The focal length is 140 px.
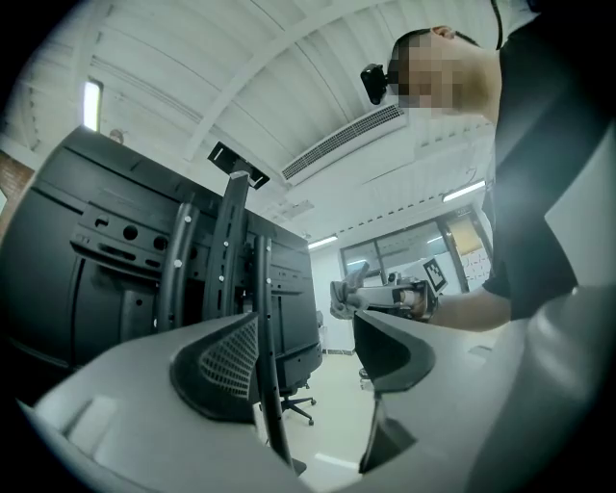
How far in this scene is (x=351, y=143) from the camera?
47.51 inches

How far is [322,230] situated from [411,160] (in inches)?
97.99

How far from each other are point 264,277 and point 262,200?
2.17 meters

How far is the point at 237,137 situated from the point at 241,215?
1.46m

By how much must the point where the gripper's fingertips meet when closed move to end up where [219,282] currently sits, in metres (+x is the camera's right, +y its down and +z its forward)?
(-0.211, 0.037, 0.196)

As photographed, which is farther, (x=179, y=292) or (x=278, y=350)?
(x=278, y=350)

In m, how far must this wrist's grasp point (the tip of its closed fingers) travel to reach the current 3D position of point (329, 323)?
3.79

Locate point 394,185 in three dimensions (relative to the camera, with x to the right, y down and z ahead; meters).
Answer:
(1.513, -1.023, 2.201)

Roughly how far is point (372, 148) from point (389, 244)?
2774 mm

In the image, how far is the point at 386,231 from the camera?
11.192ft

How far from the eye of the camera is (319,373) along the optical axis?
2.14 meters

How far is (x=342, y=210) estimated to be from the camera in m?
2.85

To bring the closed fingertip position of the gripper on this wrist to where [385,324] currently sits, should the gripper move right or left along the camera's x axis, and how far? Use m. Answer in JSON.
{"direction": "right", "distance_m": 0.031}

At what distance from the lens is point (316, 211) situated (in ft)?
8.21

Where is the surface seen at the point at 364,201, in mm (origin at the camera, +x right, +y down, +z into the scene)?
(1101, -816, 2618)

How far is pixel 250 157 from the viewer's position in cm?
153.5

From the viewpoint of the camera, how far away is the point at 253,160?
1.58 metres

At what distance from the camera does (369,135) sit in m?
1.12

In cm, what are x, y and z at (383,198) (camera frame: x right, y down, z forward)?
(149.1, -88.4, 256.8)

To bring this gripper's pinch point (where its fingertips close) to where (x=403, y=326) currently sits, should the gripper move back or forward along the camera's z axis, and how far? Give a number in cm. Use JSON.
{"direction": "back", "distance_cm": 5.5}

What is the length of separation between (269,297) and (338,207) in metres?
2.63

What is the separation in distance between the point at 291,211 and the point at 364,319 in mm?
2683

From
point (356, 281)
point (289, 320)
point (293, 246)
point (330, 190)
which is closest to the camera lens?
point (356, 281)

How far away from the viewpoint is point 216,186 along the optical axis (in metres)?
1.81

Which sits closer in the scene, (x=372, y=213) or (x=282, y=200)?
(x=282, y=200)

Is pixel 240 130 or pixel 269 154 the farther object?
pixel 269 154

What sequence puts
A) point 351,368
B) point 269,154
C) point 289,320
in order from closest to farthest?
point 289,320 < point 269,154 < point 351,368
